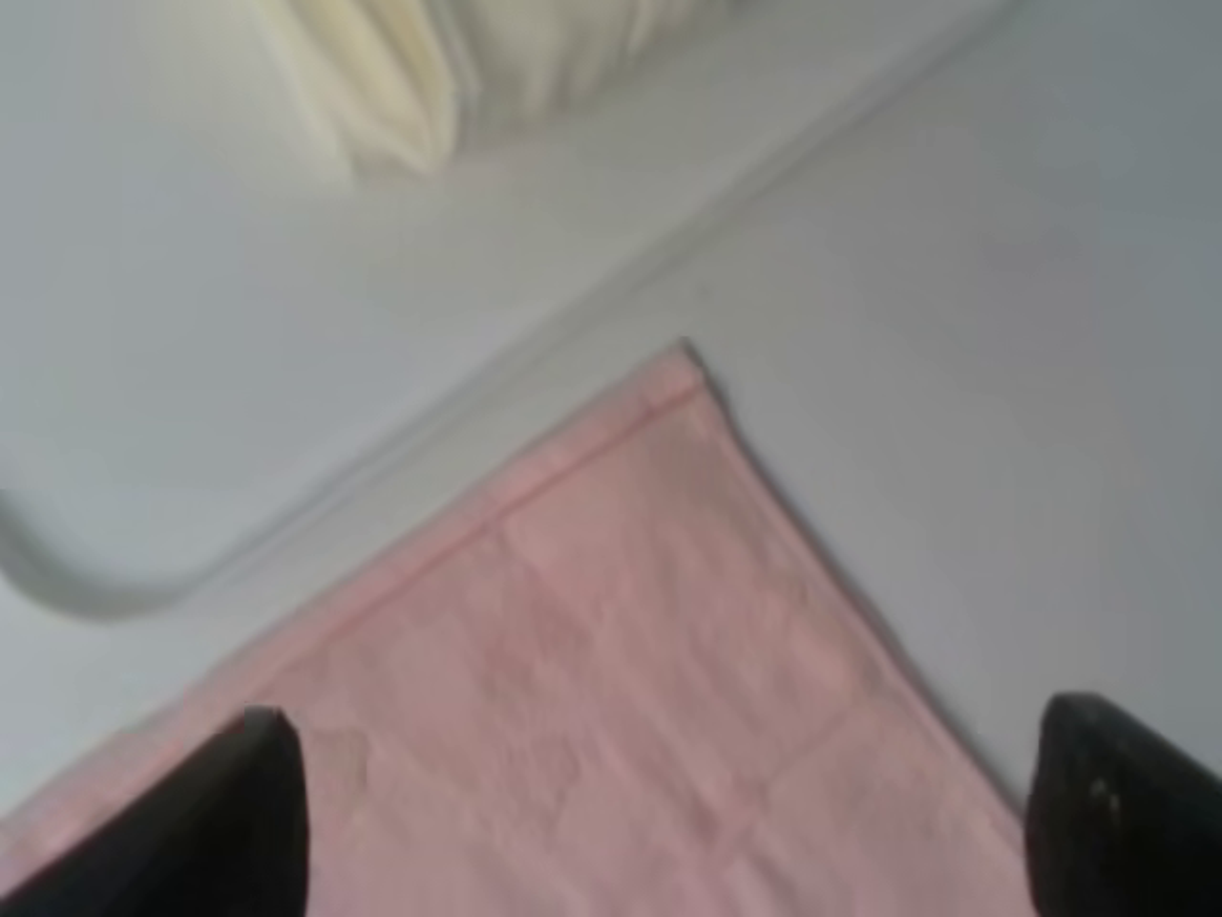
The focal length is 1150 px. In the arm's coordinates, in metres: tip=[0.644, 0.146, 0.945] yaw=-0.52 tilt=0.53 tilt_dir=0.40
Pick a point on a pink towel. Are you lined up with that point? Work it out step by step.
Pink towel: pixel (604, 696)
Where the gripper would land: (381, 583)
Error right in the image: about 0.063 m
Error up in the image: about -0.035 m
Image right, in the arm's axes = (cos(yaw), sin(yaw)) = (cos(-0.52), sin(-0.52)) = (0.868, -0.497)
Image up, in the arm's axes = (-sin(yaw), cos(yaw)) = (0.497, 0.868)
Move = error right * image right + error up * image up = 0.063 * (0.868, -0.497) + (-0.035) * (0.497, 0.868) = (0.037, -0.062) m
New position = tip + move = (0.644, 0.146) + (0.037, -0.062) = (0.681, 0.084) m
Length of the move = sqrt(0.037^2 + (-0.062)^2) = 0.072 m
Lined up (within 0.02 m)? 0.072 >= 0.02, so no
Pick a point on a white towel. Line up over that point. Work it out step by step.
White towel: pixel (405, 81)
Where the gripper would land: (381, 583)
Error right in the image: about 0.007 m
Error up in the image: about 0.137 m
Image right, in the arm's axes = (cos(yaw), sin(yaw)) = (cos(-0.52), sin(-0.52)) = (0.868, -0.497)
Image up, in the arm's axes = (-sin(yaw), cos(yaw)) = (0.497, 0.868)
Move = error right * image right + error up * image up = 0.007 * (0.868, -0.497) + 0.137 * (0.497, 0.868) = (0.074, 0.115) m
New position = tip + move = (0.644, 0.146) + (0.074, 0.115) = (0.718, 0.261) m
Length of the move = sqrt(0.074^2 + 0.115^2) = 0.137 m
Lined up to begin with (within 0.02 m)? 0.137 >= 0.02, so no
